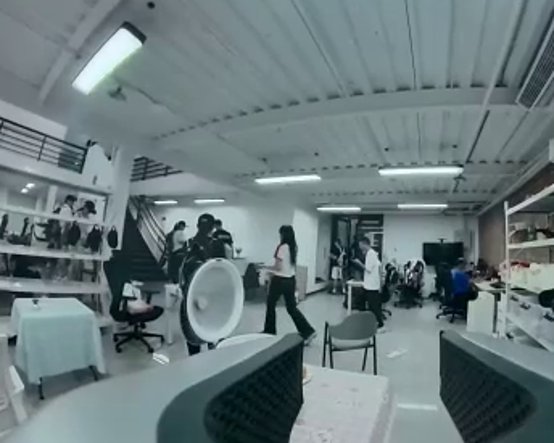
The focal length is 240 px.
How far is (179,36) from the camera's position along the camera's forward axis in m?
1.845

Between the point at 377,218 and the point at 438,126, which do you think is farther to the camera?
the point at 377,218

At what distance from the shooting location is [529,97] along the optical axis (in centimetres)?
113.9

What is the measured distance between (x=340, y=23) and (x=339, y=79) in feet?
2.121

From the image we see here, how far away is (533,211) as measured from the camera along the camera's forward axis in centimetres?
185.2

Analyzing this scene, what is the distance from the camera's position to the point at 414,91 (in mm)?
1916

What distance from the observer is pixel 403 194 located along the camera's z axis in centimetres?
435.9

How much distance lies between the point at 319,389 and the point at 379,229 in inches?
170.95

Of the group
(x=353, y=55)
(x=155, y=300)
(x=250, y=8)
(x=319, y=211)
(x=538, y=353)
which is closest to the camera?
(x=538, y=353)

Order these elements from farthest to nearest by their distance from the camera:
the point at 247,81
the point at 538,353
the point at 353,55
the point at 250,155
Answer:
the point at 250,155 → the point at 247,81 → the point at 353,55 → the point at 538,353

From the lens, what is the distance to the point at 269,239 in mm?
5375

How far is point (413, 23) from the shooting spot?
1250mm

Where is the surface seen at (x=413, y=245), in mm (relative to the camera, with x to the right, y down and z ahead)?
(2702, 521, 4379)

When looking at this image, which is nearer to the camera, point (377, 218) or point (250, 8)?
point (250, 8)

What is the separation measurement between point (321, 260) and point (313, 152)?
8.039ft

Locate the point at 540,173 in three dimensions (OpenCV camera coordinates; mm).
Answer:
(3754, -746, 2137)

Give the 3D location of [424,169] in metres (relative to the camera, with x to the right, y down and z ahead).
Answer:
(2.001, -0.743, 2.909)

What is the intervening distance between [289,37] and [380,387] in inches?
92.30

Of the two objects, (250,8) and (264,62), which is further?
(264,62)

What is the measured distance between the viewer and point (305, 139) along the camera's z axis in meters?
3.500

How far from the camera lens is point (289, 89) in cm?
242.0

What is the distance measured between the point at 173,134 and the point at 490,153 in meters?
5.046

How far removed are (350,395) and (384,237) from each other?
4400mm
